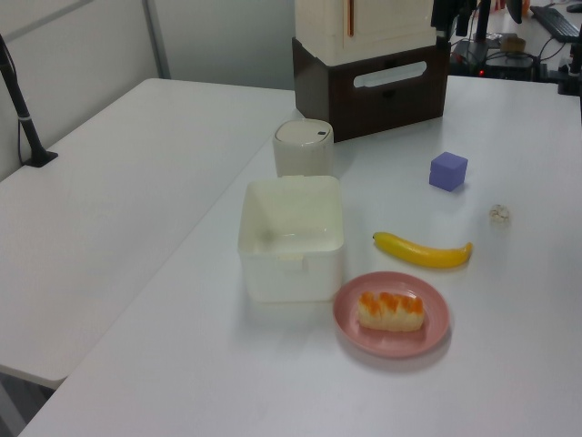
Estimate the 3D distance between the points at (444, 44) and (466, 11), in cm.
9.5
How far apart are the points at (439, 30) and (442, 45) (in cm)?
2.7
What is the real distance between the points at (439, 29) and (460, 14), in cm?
11.6
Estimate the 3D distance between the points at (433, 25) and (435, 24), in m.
0.004
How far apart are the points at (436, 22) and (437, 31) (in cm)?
1.6
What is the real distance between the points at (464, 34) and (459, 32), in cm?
1.0
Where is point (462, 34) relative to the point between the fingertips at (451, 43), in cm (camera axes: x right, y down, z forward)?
2.8, -2.5, 2.3
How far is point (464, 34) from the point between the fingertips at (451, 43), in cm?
4.5
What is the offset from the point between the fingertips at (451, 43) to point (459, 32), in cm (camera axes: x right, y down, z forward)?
2.3, -2.9, 2.5
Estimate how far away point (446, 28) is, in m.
1.003
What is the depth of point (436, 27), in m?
0.994
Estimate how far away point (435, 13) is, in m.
0.985
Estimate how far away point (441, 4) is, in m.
0.973
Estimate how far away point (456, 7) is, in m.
0.997
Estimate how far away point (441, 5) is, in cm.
97.5
